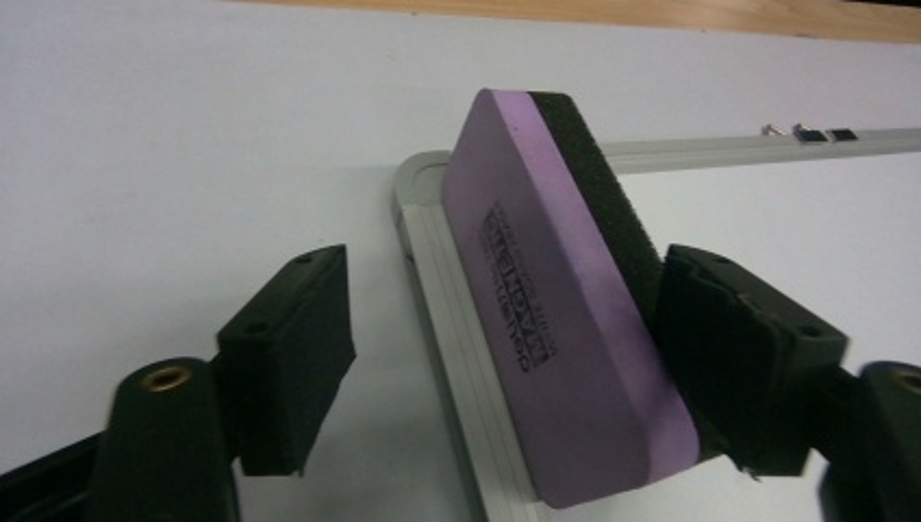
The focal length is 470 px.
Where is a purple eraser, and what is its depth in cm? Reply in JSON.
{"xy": [602, 420], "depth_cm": 9.8}
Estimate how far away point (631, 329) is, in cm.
9.8
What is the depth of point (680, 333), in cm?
8.0
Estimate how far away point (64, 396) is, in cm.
12.3
